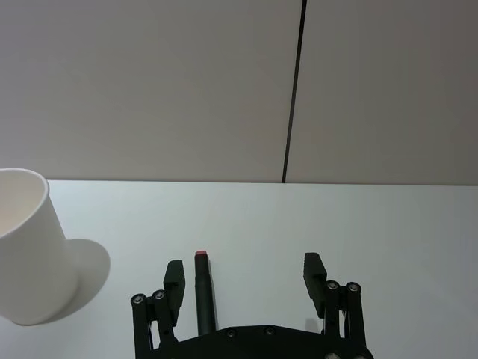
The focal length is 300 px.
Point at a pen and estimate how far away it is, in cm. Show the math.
Location: (203, 295)
Endpoints: (195, 293), (213, 292)
Apparent size = √((213 − 195)² + (293 − 292)²) = 18 px
Physical size ≈ 1.7 cm
Distance from the camera = focal length × physical size ÷ apparent size = 300 × 1.7 ÷ 18 = 28.3 cm
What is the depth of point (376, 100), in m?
0.316
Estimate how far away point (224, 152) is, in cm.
36.9
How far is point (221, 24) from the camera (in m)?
0.275
